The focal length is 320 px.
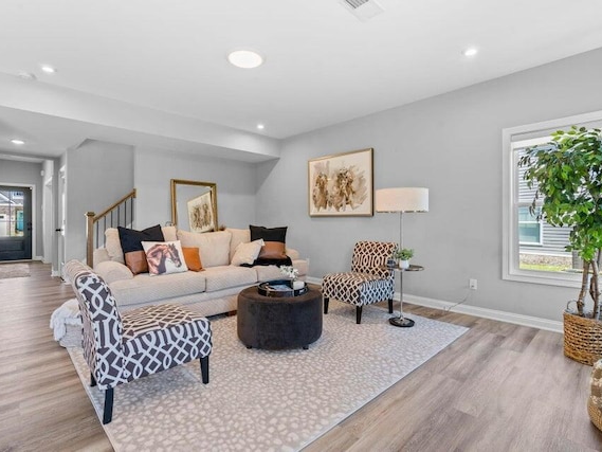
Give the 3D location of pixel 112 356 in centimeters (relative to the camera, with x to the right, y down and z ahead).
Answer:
(-108, 74, 179)

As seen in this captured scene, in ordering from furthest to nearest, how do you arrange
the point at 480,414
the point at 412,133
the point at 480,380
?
the point at 412,133 > the point at 480,380 > the point at 480,414

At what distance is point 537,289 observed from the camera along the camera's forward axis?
11.1 ft

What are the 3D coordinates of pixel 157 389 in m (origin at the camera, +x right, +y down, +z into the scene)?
(-0.98, 1.10, 2.13)

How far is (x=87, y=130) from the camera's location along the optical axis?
4183 mm

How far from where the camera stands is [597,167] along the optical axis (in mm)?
2481

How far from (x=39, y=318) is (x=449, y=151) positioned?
5285mm

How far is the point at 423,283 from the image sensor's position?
14.0 feet

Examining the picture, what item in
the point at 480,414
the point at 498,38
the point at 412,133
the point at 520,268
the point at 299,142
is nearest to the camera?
the point at 480,414

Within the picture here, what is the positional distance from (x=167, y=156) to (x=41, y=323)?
10.5 ft

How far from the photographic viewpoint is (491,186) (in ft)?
12.0

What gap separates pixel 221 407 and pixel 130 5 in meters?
2.83

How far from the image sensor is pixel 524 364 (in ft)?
8.37

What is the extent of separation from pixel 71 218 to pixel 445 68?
6.28m

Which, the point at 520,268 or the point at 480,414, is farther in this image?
the point at 520,268

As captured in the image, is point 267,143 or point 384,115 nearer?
point 384,115

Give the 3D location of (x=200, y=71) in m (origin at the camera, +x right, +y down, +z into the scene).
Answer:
(-1.05, -1.61, 3.30)

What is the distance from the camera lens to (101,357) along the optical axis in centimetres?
176

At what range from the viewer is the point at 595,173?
2535 millimetres

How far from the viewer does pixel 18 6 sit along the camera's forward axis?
2267 millimetres

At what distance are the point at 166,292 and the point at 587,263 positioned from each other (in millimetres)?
3864

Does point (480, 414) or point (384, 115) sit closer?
point (480, 414)

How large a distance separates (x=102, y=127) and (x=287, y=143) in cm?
306
